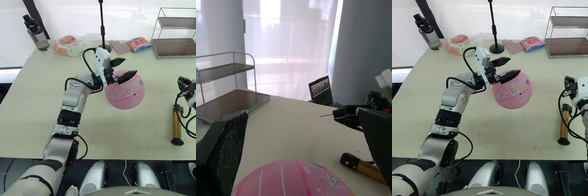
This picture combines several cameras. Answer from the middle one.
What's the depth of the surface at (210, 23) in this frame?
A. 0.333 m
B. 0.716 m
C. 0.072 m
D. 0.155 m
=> B. 0.716 m
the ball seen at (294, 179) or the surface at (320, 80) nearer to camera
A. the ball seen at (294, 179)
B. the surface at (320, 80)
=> A. the ball seen at (294, 179)
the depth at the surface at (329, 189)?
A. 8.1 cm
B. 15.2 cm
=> B. 15.2 cm
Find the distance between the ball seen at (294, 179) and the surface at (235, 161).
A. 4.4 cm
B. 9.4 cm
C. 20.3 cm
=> B. 9.4 cm
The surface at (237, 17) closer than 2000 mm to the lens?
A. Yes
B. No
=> A. Yes
